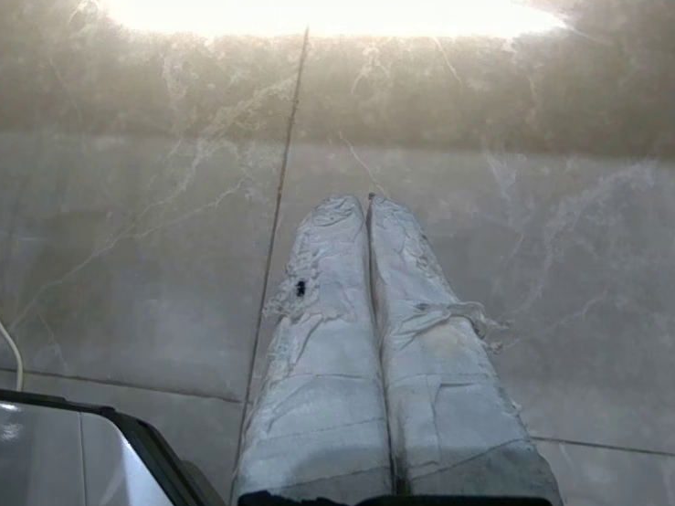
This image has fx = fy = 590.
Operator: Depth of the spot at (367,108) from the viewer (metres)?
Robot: Approx. 0.747 m.
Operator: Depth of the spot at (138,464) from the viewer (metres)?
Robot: Approx. 0.417 m.
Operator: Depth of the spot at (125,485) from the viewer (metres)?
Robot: Approx. 0.409 m.
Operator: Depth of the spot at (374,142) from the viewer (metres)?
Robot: Approx. 0.728 m.
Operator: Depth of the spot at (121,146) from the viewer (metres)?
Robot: Approx. 0.747 m.
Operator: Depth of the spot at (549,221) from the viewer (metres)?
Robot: Approx. 0.681 m.
